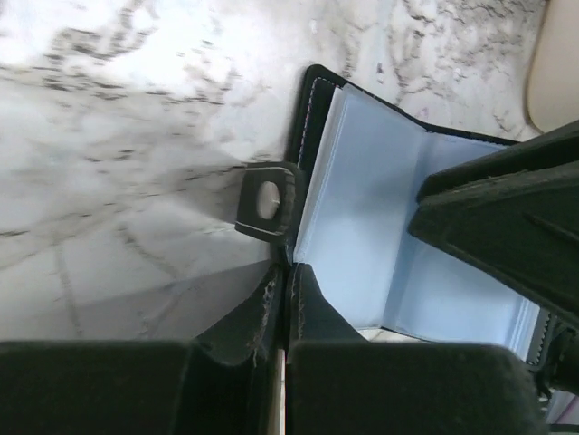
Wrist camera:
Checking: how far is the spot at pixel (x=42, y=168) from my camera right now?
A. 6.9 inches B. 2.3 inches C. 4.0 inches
C. 4.0 inches
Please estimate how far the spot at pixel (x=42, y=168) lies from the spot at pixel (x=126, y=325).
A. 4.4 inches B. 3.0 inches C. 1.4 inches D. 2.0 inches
D. 2.0 inches
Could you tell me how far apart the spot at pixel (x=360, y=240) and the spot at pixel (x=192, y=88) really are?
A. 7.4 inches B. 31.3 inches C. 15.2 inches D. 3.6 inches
D. 3.6 inches
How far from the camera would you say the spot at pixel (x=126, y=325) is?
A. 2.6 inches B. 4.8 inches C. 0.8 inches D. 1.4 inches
B. 4.8 inches
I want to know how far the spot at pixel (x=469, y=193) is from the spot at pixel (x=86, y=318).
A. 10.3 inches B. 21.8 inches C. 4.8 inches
C. 4.8 inches
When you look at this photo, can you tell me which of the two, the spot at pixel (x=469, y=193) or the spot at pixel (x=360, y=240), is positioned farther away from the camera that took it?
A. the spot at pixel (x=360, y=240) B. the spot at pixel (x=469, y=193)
A. the spot at pixel (x=360, y=240)
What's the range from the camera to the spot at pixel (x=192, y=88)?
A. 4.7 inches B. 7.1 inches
A. 4.7 inches
